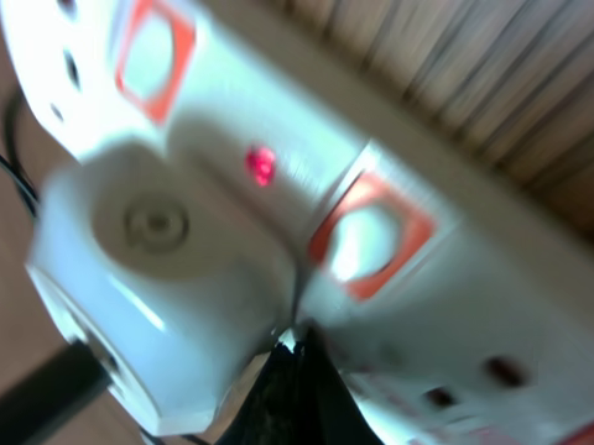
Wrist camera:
Question: Based on this photo, what's the distance between the surface at (x=133, y=131) and the surface at (x=235, y=361)?
Answer: around 59 millimetres

Question: What depth would a depth sensor at the camera report for the surface at (x=133, y=131)?
Answer: around 94 millimetres

Question: I need to know if the surface at (x=235, y=361) is closer than 100 millimetres to the camera. (yes/no)
Answer: yes

Question: From where this photo was taken, how far away is the surface at (x=293, y=272)?
Answer: around 77 millimetres

Question: What distance is the surface at (x=218, y=92) from the camera at?
Answer: around 75 millimetres

Question: How far away from the viewer does the surface at (x=546, y=373) sit?
Answer: around 64 millimetres

